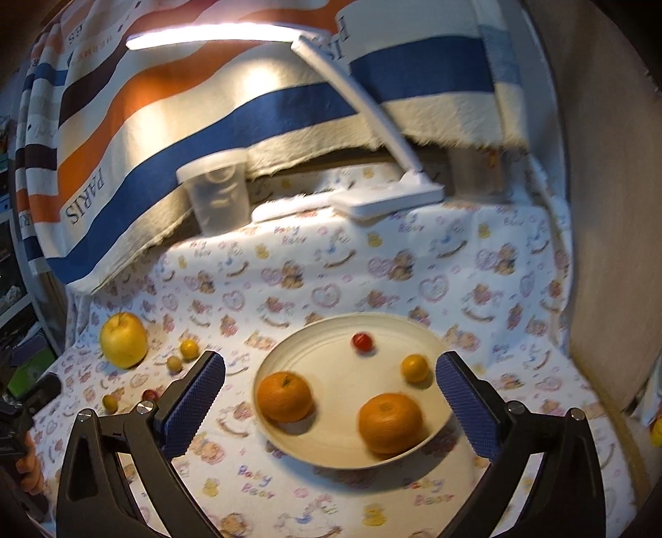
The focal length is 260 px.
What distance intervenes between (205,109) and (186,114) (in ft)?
0.10

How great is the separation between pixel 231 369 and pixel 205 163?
256 mm

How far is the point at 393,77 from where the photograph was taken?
0.633 ft

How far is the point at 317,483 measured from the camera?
14.6 cm

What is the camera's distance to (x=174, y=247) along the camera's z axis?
1.046 feet

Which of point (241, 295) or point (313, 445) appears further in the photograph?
point (241, 295)

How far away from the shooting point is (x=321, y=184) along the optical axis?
14.39 inches

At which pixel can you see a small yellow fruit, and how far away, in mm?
(415, 368), 214 mm

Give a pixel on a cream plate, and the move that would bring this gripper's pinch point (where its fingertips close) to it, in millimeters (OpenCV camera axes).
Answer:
(331, 451), offset (-1, 100, 39)

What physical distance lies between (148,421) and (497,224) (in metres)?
0.33

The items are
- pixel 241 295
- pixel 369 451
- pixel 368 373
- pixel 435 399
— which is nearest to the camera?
pixel 369 451

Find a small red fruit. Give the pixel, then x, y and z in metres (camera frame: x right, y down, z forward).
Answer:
(363,341), at (0.036, 0.068, 0.273)

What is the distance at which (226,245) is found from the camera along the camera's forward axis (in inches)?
11.78

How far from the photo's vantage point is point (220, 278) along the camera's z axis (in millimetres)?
320

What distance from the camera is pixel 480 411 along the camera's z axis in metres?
0.07

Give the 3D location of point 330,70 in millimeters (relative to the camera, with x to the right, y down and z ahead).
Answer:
(-1, -218, 199)

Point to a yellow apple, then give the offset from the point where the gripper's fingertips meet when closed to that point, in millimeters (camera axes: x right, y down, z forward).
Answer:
(123,339), offset (-301, 50, 140)

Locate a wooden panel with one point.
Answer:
[612, 248]

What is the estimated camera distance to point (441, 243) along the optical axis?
0.863 ft

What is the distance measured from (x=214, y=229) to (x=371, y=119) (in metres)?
0.24

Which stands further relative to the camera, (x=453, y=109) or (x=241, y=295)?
(x=241, y=295)

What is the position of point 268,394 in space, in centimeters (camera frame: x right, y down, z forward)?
(-5.2, 9.6, 19.2)
